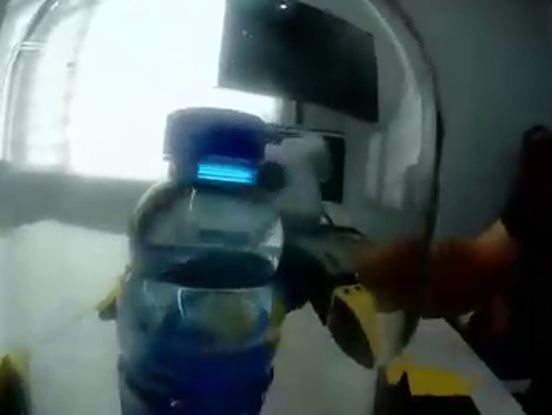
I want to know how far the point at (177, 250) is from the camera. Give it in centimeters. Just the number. 10
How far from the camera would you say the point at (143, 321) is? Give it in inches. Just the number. 4
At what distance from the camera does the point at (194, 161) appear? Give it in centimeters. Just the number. 11
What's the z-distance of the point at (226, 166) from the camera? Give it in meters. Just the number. 0.11
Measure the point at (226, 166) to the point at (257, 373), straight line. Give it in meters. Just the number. 0.07
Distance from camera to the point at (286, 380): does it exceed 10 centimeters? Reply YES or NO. YES
